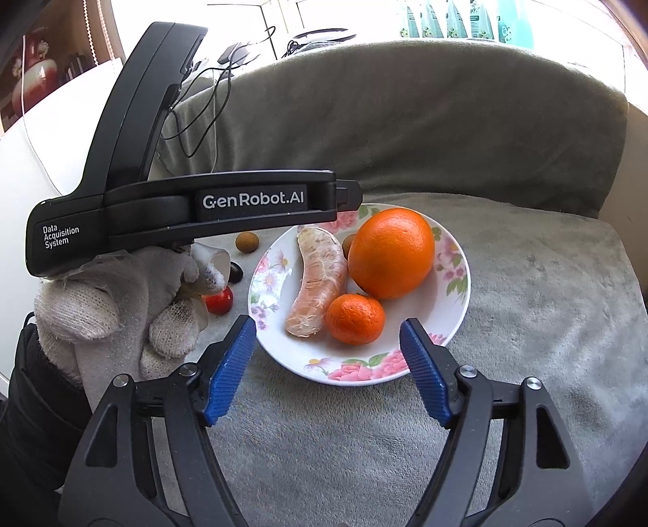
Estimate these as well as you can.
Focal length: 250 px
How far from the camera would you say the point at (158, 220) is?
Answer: It's roughly 0.060m from the lens.
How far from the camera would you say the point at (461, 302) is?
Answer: It's roughly 0.152m from the lens.
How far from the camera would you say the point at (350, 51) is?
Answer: It's roughly 0.214m from the lens.
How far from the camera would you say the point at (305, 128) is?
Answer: It's roughly 0.308m from the lens.
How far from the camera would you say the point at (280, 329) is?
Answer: It's roughly 0.183m from the lens.
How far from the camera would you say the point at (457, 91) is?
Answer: It's roughly 0.202m from the lens.
